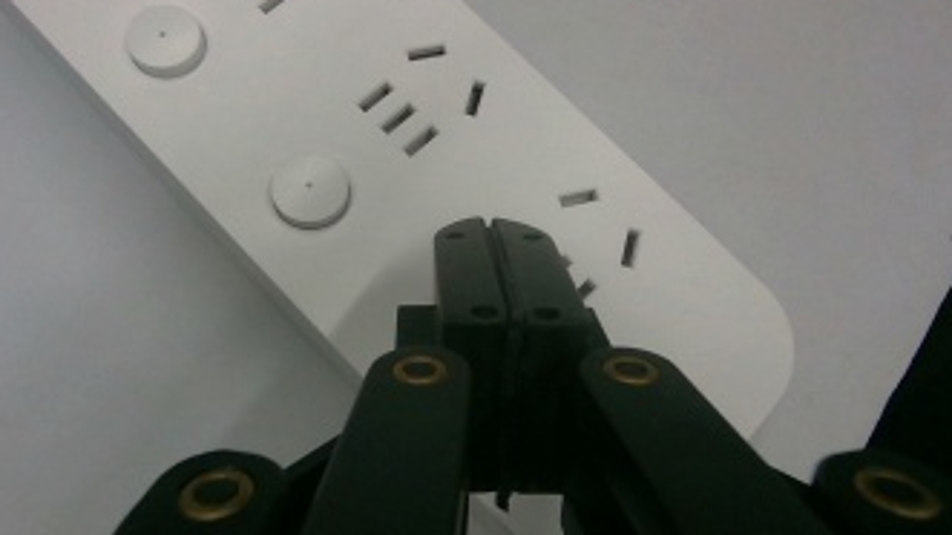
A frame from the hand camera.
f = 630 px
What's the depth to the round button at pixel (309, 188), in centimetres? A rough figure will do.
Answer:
12 cm
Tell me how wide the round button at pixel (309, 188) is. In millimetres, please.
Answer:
14 mm
